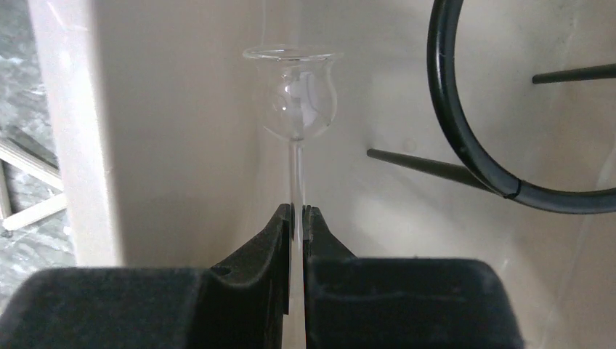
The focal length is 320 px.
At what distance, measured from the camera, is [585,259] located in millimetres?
172

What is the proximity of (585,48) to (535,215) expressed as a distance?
10.1cm

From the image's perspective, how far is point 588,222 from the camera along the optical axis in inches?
6.75

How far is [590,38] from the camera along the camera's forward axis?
170mm

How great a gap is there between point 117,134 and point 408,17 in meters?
0.17

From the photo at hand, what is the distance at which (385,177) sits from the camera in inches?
8.12

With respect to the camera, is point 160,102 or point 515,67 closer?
point 160,102

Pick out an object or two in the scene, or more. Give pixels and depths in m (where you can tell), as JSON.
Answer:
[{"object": "small glass funnel", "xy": [299, 102]}, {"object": "beige bin", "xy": [181, 145], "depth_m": 0.087}, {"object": "black wire ring", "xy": [465, 145]}]

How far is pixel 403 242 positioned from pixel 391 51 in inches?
4.95

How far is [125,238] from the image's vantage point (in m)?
0.07

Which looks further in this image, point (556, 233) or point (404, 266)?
point (556, 233)

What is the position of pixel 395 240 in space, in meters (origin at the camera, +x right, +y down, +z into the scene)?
(0.057, 0.047, 0.220)

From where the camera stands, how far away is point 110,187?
6.2cm

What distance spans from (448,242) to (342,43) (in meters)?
0.15

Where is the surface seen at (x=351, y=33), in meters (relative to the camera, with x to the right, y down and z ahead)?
(0.022, -0.080, 0.181)

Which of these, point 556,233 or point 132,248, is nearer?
point 132,248

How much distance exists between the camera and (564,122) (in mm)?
185

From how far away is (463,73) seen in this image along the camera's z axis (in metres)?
0.19
